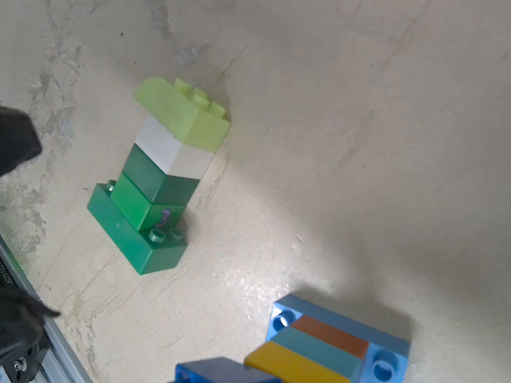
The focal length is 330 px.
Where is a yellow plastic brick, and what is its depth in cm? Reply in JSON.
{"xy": [178, 104], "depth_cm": 17.5}
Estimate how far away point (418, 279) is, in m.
0.150
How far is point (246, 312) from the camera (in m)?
0.196
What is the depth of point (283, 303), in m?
0.167
